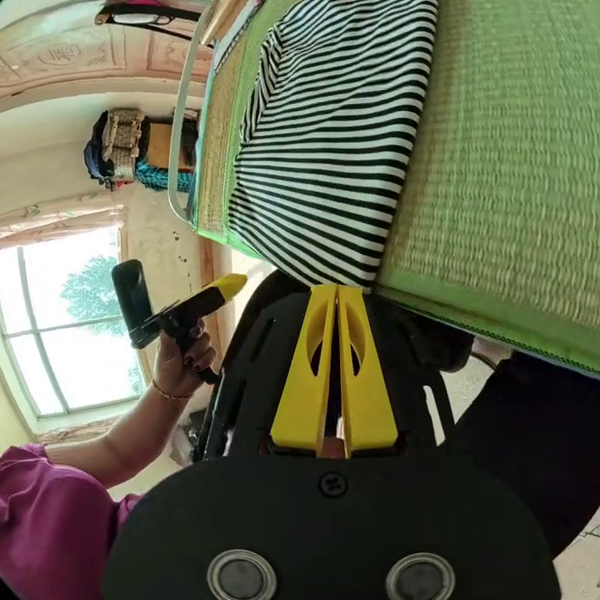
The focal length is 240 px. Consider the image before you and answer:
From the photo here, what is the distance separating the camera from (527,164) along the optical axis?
89 millimetres

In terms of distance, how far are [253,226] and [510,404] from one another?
0.38m

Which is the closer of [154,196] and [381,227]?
[381,227]

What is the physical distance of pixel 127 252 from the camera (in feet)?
8.66

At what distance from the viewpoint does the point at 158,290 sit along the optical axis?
3.09m

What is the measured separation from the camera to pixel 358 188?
0.605 feet

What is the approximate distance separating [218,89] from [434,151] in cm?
78.5

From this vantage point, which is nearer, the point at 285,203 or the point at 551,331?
the point at 551,331

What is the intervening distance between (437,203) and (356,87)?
14.0 cm

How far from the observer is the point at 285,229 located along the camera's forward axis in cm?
27.6

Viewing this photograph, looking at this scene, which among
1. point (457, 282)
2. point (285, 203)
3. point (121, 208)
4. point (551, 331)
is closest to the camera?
point (551, 331)

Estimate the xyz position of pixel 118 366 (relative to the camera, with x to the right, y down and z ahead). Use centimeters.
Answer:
(-289.8, 103.0, 327.1)

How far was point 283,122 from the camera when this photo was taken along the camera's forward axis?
26.9 cm

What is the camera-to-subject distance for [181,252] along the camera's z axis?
3093 millimetres

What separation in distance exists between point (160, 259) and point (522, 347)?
11.502 feet

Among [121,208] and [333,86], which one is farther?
[121,208]

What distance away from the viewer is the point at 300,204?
24.9 cm

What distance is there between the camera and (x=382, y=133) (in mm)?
157

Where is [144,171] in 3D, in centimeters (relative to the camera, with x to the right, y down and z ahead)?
(-156.6, -122.1, 196.8)

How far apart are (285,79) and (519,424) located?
1.569 ft

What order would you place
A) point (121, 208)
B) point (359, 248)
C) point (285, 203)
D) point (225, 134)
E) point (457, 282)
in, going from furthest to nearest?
point (121, 208), point (225, 134), point (285, 203), point (359, 248), point (457, 282)

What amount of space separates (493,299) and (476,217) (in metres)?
0.05

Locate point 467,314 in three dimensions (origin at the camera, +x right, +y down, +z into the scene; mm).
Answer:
(109, 10, 137)
